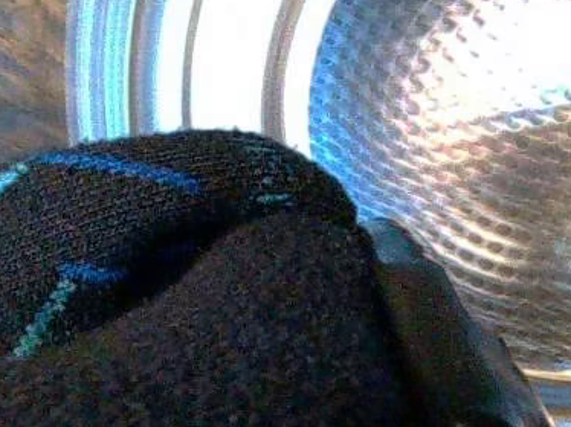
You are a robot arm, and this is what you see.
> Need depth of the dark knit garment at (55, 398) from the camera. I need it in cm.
5.0 centimeters
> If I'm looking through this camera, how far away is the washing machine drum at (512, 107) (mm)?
389 millimeters
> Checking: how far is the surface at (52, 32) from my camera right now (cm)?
41.1 centimeters
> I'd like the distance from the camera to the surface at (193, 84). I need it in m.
0.442 meters
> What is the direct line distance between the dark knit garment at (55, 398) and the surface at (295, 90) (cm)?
40.6 centimeters
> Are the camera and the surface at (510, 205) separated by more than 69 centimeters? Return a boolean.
false
